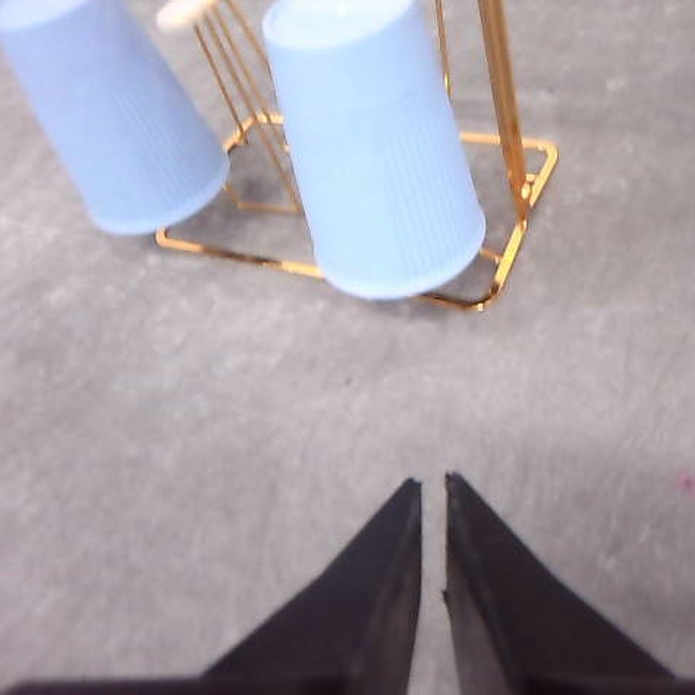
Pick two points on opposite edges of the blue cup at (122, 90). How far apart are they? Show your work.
True span ≈ 6.7 cm
Edge pixels: (45, 133), (167, 66)
Apparent span = √((167 - 45)² + (133 - 66)²) = 139 px
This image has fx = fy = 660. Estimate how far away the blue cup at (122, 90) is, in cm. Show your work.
Distance from the camera = focal length · true span / apparent span = 660 · 6.7 / 139 = 31.8 cm
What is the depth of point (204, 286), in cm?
38.6
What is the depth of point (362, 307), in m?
0.350
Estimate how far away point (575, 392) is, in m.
0.294
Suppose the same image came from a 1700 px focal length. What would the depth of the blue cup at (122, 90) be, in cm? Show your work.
Distance from the camera = focal length · true span / apparent span = 1700 · 6.7 / 139 = 81.9 cm
